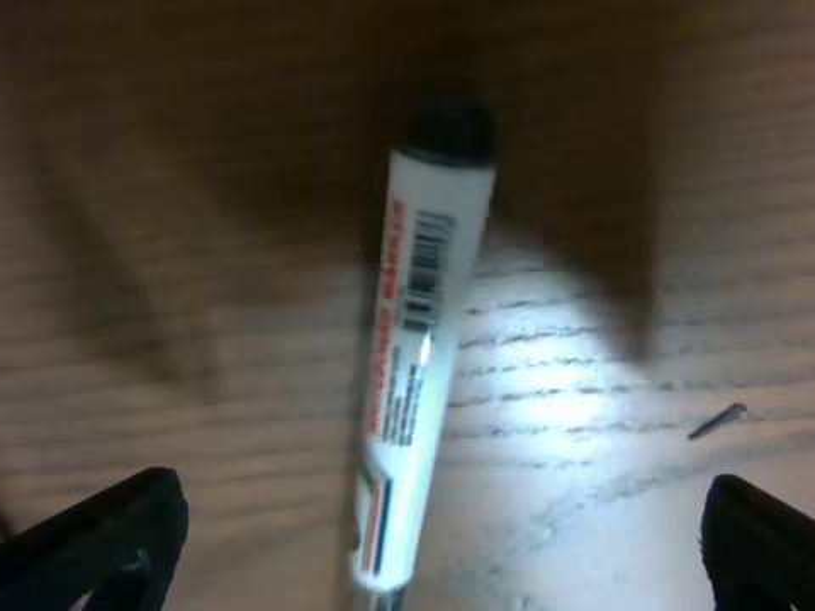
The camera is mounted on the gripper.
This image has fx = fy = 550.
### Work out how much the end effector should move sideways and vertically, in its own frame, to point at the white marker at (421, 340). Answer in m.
left 0.002, up 0.029

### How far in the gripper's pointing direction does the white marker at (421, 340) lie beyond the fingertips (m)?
0.006

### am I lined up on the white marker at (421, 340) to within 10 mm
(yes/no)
no

